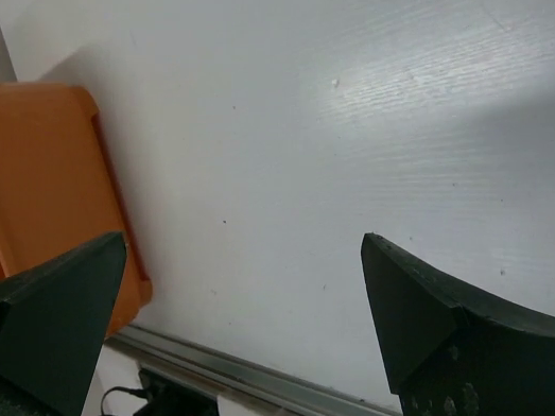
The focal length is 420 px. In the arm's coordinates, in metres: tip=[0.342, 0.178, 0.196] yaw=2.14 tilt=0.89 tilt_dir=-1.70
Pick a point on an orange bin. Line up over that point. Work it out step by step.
Orange bin: at (11, 156)
Going straight down, the gripper lands at: (437, 151)
Offset right in the image ≈ -0.393 m
Offset up in the image ≈ -0.050 m
Image right, in the arm's axes = (cos(yaw), sin(yaw)) = (cos(2.14), sin(2.14)) = (-0.539, 0.842)
Image up, in the arm's axes = (-sin(yaw), cos(yaw)) = (-0.842, -0.539)
Move = offset right × image right + offset up × image up = -0.393 × (-0.539, 0.842) + (-0.050) × (-0.842, -0.539) = (0.254, -0.304) m
Target = tip + move = (0.342, 0.178) + (0.254, -0.304) = (0.596, -0.126) m
Length of the move = √(0.254² + (-0.304)²) = 0.396 m
Lined up before moving (within 0.02 m)? 0.396 ≥ 0.02, so no
